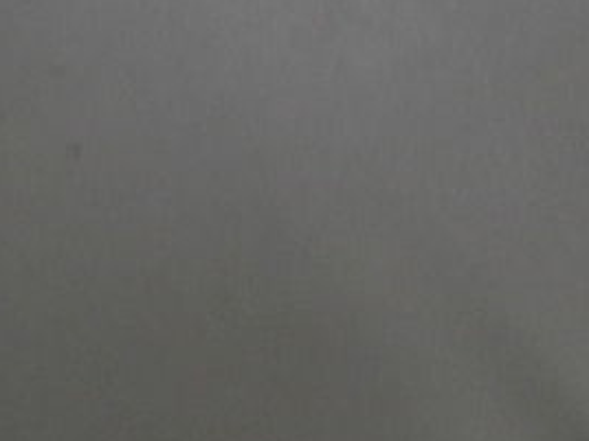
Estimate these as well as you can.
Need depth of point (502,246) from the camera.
Approximately 23.6 cm.

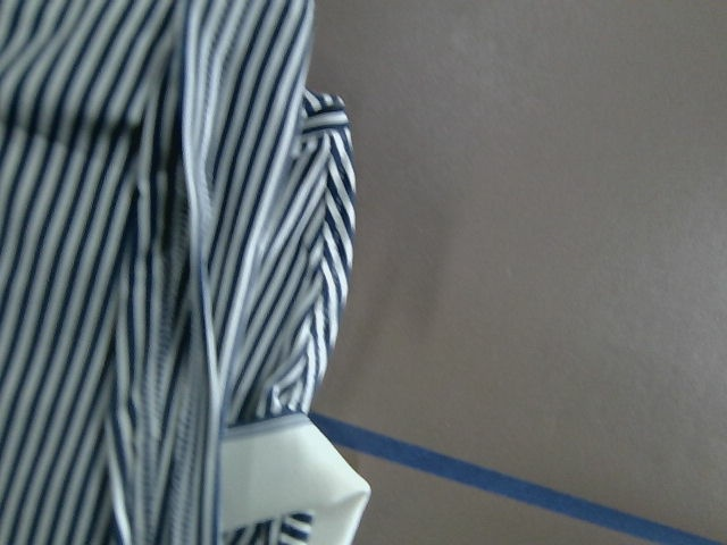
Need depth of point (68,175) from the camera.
Approximately 18.4 cm.

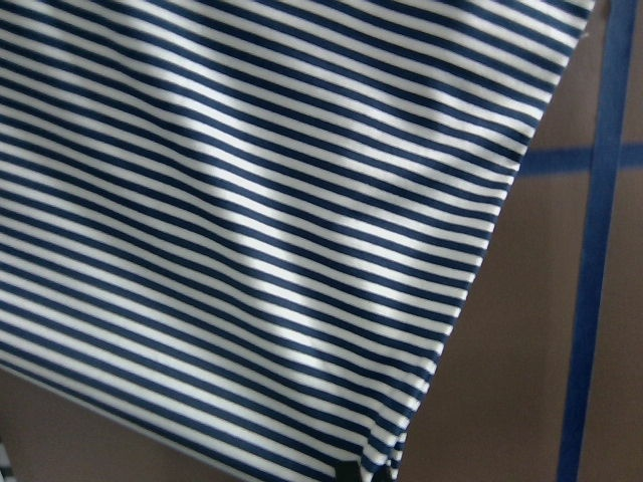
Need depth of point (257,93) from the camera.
Approximately 17.8 cm.

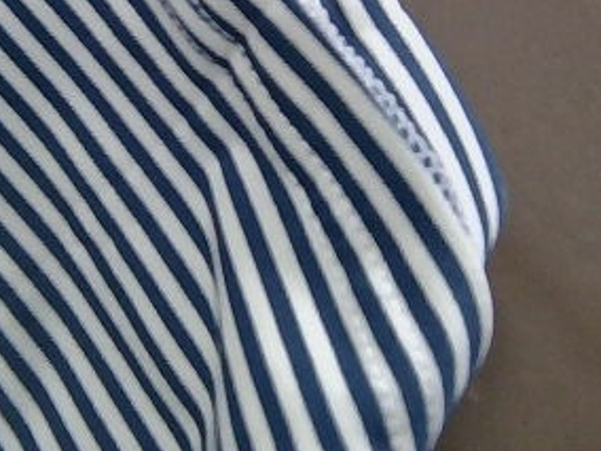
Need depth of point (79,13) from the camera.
Approximately 17.4 cm.

